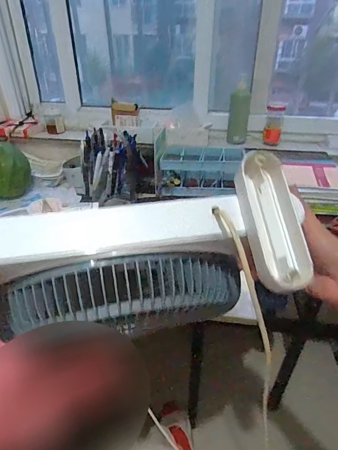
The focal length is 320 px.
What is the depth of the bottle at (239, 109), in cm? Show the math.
Edge pixels: (242, 74), (236, 145)
Real size ~ 23.8 cm
Apparent size = sqrt((242 - 236)**2 + (145 - 74)**2) = 71 px
Distance = focal length * real size / apparent size = 320 * 23.8 / 71 = 107.3 cm
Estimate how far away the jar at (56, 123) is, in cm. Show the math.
Edge pixels: (45, 124), (64, 124)
Real size ~ 7.1 cm
Apparent size = 64 - 45 = 19 px
Distance = focal length * real size / apparent size = 320 * 7.1 / 19 = 119.6 cm
